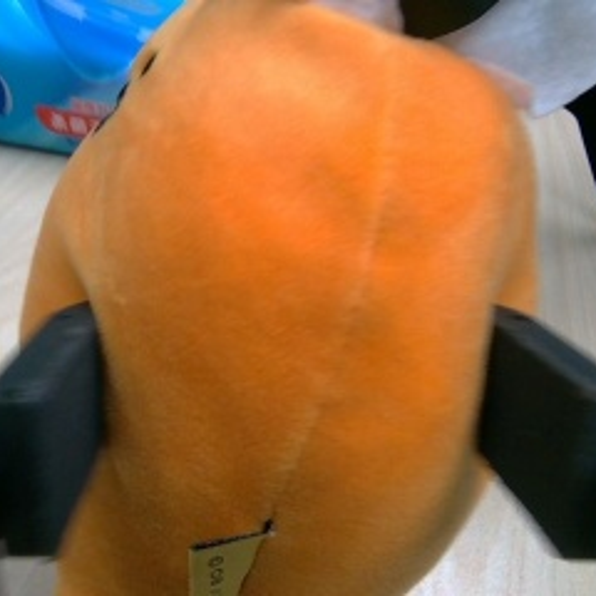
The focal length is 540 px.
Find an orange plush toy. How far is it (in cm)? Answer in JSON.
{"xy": [289, 229], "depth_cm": 7.2}
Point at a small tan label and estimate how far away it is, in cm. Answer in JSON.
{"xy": [219, 557], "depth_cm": 8.0}
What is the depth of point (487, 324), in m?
0.085
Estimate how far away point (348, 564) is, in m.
0.081
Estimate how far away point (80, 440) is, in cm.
7.6
